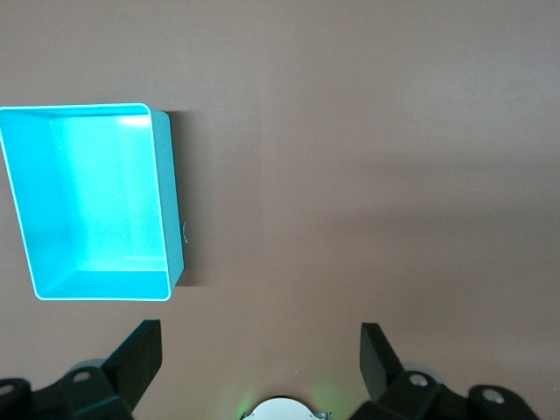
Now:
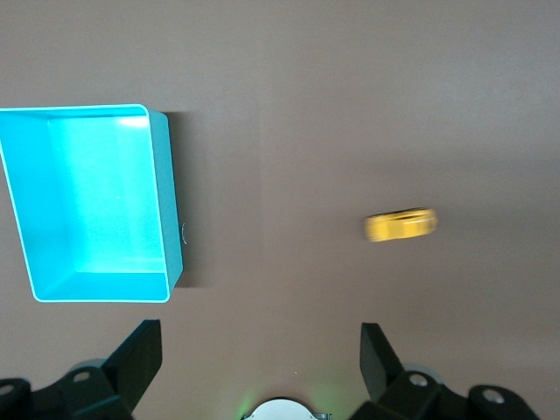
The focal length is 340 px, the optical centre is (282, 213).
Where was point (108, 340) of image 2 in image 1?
[108, 339]
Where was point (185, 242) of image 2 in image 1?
[186, 241]
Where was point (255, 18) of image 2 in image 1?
[256, 18]
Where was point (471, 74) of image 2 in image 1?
[472, 75]
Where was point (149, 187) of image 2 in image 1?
[150, 186]
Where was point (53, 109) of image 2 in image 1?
[56, 108]
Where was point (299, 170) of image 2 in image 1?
[300, 169]
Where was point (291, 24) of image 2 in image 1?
[293, 24]
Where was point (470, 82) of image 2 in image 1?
[471, 83]
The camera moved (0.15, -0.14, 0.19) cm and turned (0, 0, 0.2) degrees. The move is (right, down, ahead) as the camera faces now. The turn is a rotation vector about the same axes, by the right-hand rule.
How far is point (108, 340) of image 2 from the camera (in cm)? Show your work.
In image 1: (108, 339)
Lens distortion: small
Corrected for the turn = (108, 339) rotated by (0, 0, -0.2) degrees = (108, 340)
Disparity in x = 108 - 108 = 0 px, too small to triangulate
Estimated depth ≈ 71.2 cm
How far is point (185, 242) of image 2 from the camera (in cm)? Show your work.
In image 1: (186, 241)
Lens distortion: small
Corrected for the turn = (186, 241) rotated by (0, 0, -0.2) degrees = (186, 241)
Disparity in x = 186 - 185 = 1 px, too small to triangulate
Estimated depth ≈ 65.0 cm
